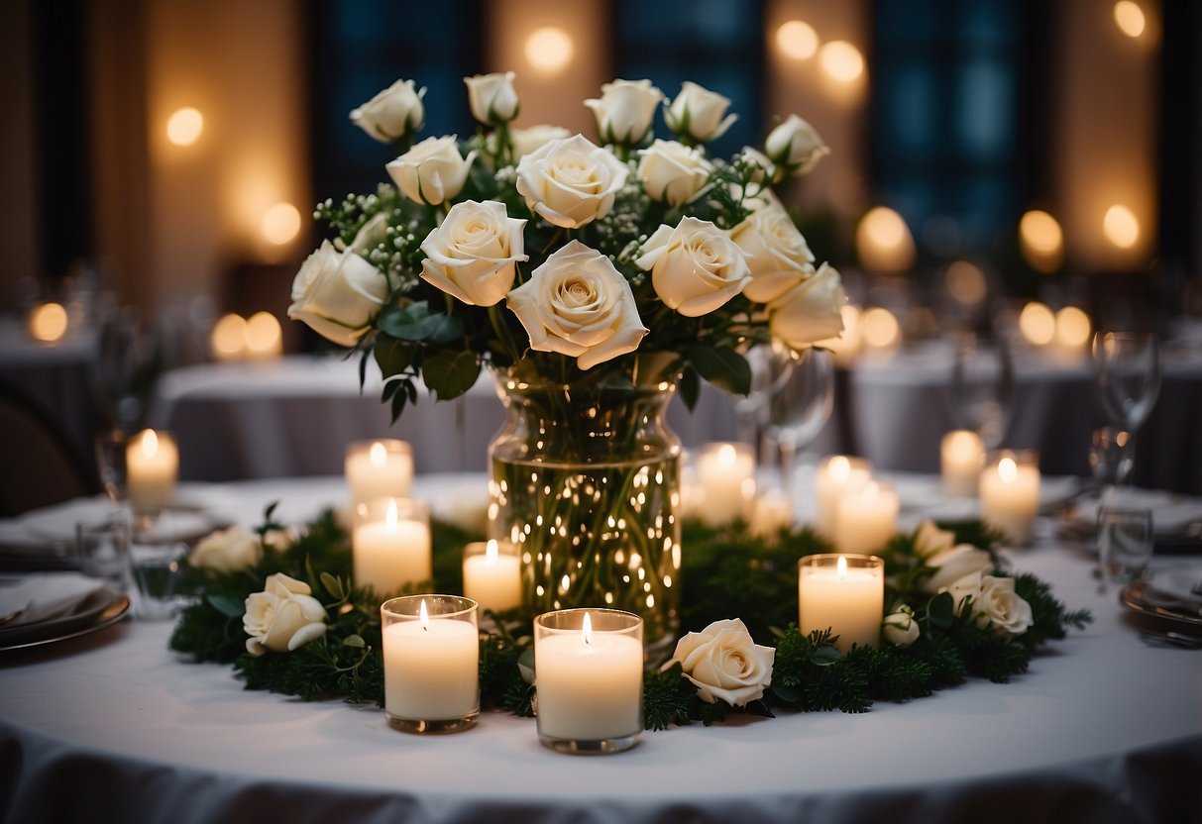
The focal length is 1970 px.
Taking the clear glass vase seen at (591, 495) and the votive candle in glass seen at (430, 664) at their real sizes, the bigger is the clear glass vase.
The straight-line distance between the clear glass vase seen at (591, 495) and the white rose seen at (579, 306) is 20 cm.
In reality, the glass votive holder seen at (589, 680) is 7 cm wide.
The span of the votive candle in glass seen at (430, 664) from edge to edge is 7 cm.
